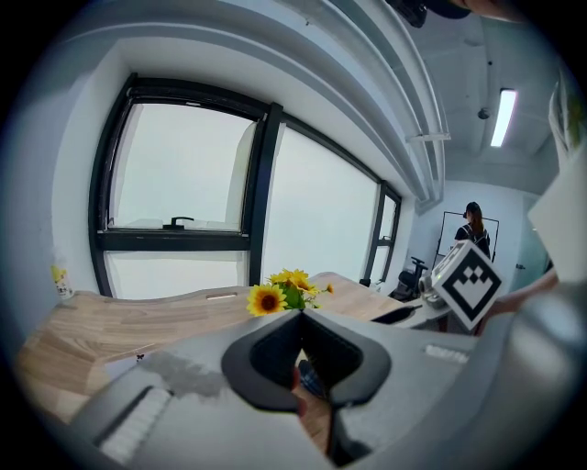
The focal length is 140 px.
Range to pixel (367, 285)? Reply in plain English.
Pixel (367, 285) lies at roughly 1515mm from the camera.
Range to pixel (209, 308)? Reply in plain English.
Pixel (209, 308) lies at roughly 384mm from the camera.
Range to pixel (291, 145)? Reply in plain English.
Pixel (291, 145) lies at roughly 881mm from the camera.
Range to pixel (282, 243)? Reply in plain English.
Pixel (282, 243) lies at roughly 996mm from the camera.
